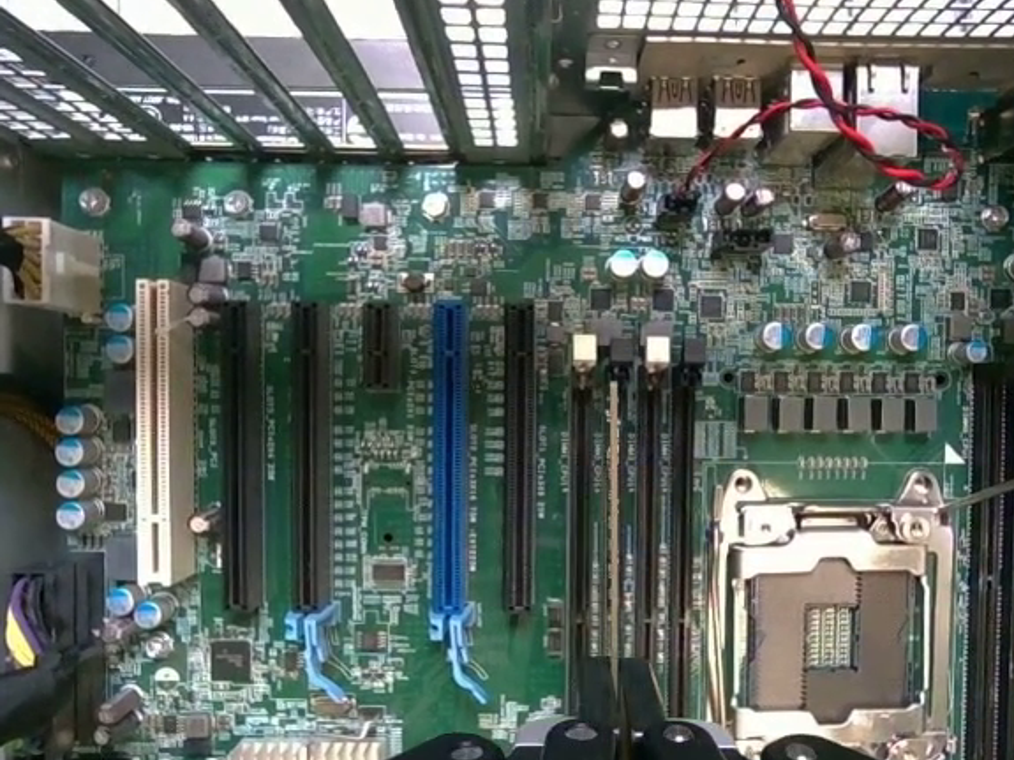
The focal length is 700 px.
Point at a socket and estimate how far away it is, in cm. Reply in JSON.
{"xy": [829, 623], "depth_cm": 21.3}
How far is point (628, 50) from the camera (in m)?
0.177
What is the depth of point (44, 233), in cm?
18.1
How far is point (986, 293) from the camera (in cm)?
21.4
